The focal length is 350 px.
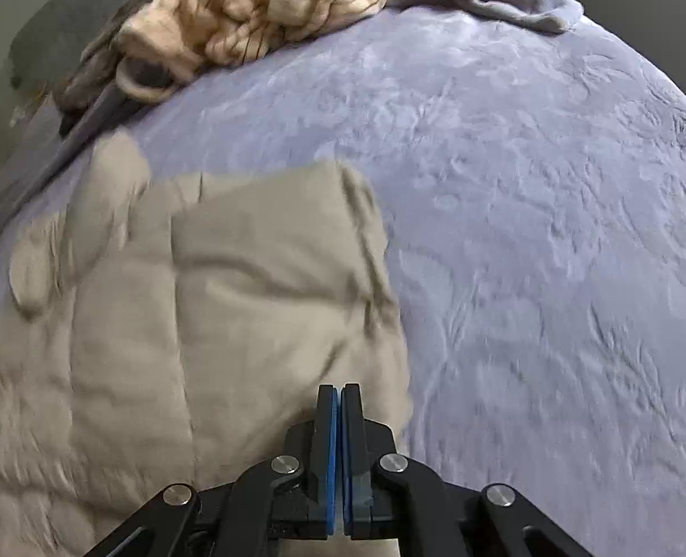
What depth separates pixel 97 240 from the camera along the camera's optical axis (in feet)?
0.71

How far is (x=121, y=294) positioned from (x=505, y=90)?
0.32 m

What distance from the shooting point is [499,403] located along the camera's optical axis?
144 mm

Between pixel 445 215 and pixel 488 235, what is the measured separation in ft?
0.09

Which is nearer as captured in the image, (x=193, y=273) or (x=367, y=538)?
(x=367, y=538)

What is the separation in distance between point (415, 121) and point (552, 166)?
0.11 metres

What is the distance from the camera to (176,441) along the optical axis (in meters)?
0.13

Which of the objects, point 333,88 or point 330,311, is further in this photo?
point 333,88

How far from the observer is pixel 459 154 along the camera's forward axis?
8.68 inches

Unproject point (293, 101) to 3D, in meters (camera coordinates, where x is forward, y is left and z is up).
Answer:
(0.303, 0.046, 0.169)

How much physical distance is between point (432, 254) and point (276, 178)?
0.320 feet

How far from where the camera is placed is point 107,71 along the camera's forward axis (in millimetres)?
402

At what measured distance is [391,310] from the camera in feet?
0.52

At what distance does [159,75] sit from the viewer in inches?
16.99

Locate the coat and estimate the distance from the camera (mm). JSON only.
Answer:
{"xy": [211, 307], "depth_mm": 158}

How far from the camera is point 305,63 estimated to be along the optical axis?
0.35m

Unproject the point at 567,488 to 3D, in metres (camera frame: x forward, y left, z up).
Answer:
(0.114, -0.103, -0.092)

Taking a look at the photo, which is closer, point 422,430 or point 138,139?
point 422,430
